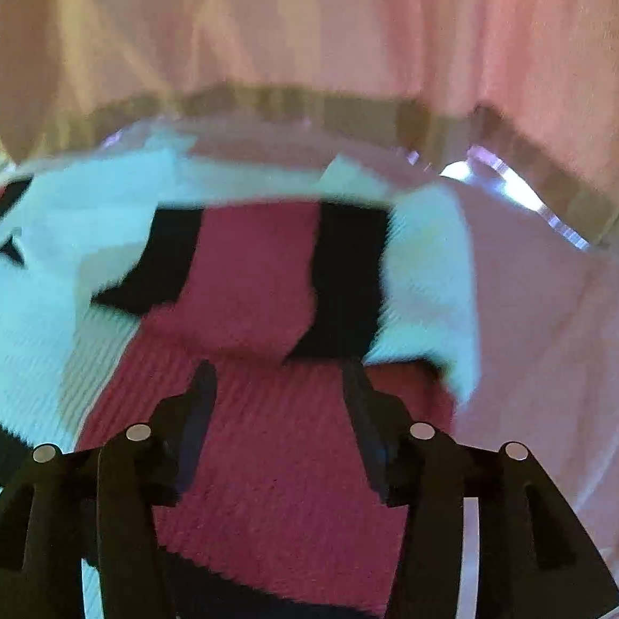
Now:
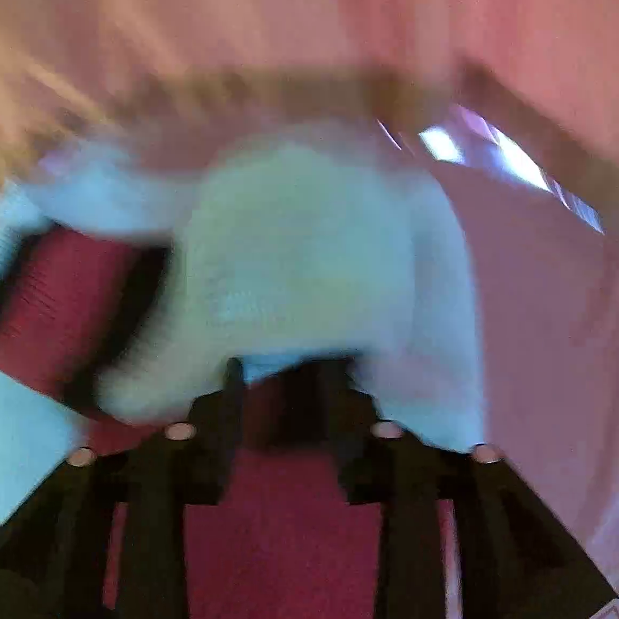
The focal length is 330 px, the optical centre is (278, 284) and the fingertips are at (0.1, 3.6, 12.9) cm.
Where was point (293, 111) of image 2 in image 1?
[341, 129]
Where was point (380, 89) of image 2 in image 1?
[412, 120]
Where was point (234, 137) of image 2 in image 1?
[286, 143]
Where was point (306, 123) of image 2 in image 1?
[349, 142]
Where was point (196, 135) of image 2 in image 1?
[252, 136]
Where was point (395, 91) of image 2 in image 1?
[425, 126]
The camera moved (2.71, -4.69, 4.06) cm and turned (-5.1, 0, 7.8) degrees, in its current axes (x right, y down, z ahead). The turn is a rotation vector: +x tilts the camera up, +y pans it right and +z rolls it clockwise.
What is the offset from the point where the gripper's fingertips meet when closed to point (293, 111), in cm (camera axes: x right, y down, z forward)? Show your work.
Same point in image 1: (341, 129)
Lens distortion: large, but it mostly cancels out here
Corrected for the turn = (341, 129) rotated by (5.1, 0, -7.8) degrees = (319, 84)
Parallax in y = 84 - 111 = -27 px
Pixels from centre = 84 - 284 = -200 px
Depth = (focal length * move down - pixels from centre * move ahead) / parallax = (330 * (-4.69) - (-200) * 4.06) / (-27) = (-1547.7 - (-812)) / (-27) = -735.7 / (-27) = 27.2 cm
Right of the camera ~ 1.4 cm
Down from the camera ~ -15.8 cm
From the fingertips = (right, down, depth) - fingertips = (1.4, -15.8, 27.2) - (0.1, 3.6, 12.9) = (1.3, -19.4, 14.3) cm
Between the fingers? no
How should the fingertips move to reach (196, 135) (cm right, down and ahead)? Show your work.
Same point in image 1: (252, 136)
Lens distortion: too large to triangulate
Estimated depth ~ 30.1 cm
Right of the camera ~ -8.3 cm
Down from the camera ~ -15.0 cm
From the fingertips = (right, down, depth) - fingertips = (-8.3, -15.0, 30.1) - (0.1, 3.6, 12.9) = (-8.4, -18.6, 17.2) cm
Between the fingers? no
